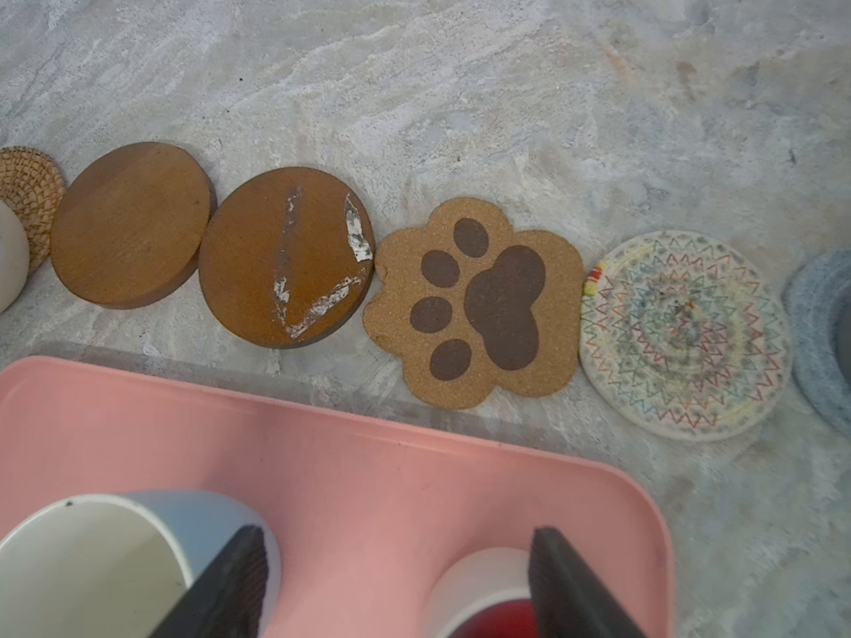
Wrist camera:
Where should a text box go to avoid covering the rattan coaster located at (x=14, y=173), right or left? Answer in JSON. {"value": "right"}
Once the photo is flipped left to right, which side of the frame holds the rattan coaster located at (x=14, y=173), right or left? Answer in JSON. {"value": "right"}
